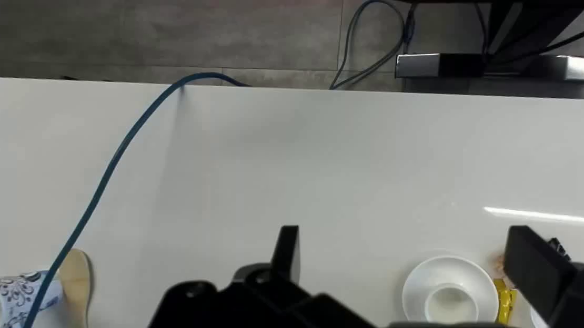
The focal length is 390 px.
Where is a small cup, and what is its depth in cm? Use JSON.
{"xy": [452, 304], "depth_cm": 51.4}
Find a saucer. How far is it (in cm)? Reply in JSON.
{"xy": [429, 276], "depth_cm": 50.9}
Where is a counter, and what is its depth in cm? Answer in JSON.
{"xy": [328, 157], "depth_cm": 54.4}
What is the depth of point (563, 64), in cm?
102.6
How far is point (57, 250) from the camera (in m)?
0.675
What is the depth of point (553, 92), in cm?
111.0
